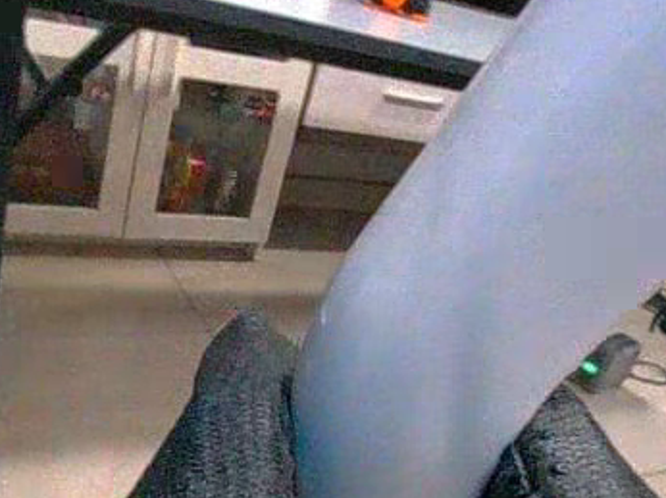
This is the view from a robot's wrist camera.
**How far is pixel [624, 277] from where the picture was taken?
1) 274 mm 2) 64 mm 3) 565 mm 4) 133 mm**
2) 64 mm

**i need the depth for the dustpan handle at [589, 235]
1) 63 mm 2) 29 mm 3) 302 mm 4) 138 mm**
1) 63 mm

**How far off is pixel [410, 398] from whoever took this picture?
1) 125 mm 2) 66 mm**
2) 66 mm

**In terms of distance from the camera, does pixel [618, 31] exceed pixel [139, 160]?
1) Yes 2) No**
2) No

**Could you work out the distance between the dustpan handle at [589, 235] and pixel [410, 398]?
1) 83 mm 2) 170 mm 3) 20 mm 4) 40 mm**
3) 20 mm

